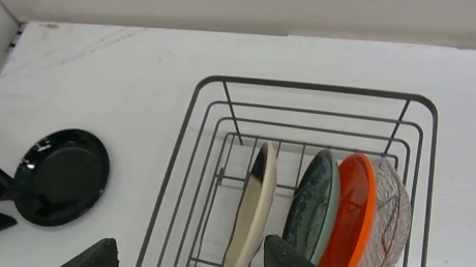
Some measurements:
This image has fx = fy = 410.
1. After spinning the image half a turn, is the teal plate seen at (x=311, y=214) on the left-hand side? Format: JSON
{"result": "yes"}
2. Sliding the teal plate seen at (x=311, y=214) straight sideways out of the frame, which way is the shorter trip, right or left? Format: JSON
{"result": "right"}
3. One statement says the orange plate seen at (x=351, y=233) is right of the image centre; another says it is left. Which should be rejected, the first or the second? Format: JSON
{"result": "the second"}
